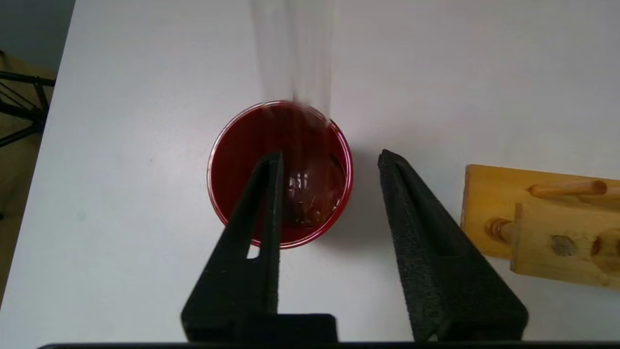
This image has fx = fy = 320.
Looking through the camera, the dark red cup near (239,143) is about 18.5 cm away.
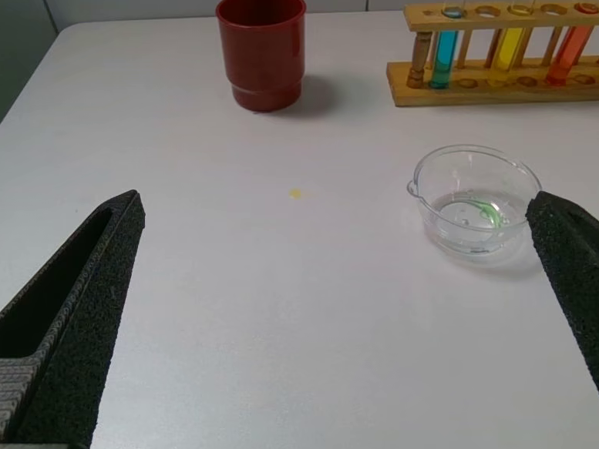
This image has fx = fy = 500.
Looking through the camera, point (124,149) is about 44.7 cm away.
